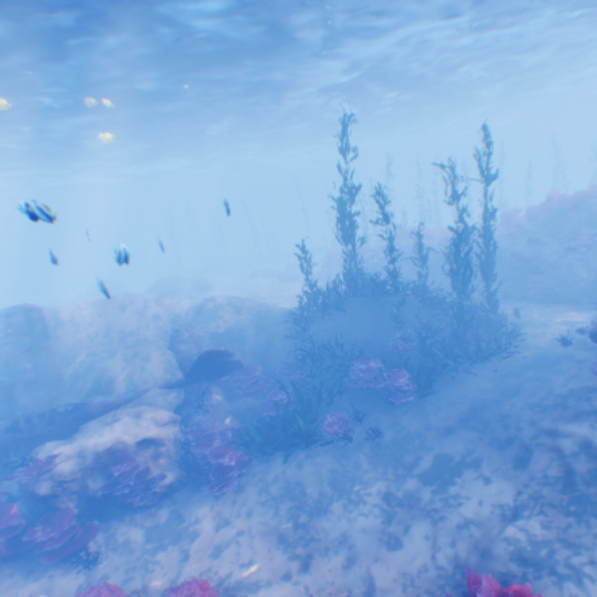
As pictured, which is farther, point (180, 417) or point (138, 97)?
point (138, 97)

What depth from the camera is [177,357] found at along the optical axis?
1620cm

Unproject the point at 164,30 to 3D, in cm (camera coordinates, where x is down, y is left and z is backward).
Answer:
(-948, 466, -1693)

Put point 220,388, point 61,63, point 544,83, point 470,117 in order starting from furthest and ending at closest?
point 470,117 → point 544,83 → point 61,63 → point 220,388

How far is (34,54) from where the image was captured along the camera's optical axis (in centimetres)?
1753

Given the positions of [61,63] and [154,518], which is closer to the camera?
[154,518]

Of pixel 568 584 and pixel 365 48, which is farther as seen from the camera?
pixel 365 48

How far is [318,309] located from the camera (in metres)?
17.5

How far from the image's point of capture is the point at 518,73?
32.7 m

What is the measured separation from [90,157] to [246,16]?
2930 centimetres

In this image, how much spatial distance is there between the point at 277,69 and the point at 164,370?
16.6m

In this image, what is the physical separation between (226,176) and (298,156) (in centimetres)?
2022

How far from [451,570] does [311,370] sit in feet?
28.9

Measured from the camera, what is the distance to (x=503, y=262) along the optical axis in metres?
21.8

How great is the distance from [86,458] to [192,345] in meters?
5.36

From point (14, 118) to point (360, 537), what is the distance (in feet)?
89.7

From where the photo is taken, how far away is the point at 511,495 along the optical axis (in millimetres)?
8191

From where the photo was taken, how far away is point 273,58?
21.6m

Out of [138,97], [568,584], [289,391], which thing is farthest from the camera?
[138,97]

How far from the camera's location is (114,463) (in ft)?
39.7

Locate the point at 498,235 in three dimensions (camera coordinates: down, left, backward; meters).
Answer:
(-3.49, -11.44, -23.77)

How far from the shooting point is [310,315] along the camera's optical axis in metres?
17.8

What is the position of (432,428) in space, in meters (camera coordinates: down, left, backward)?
(3.75, -3.85, -11.63)
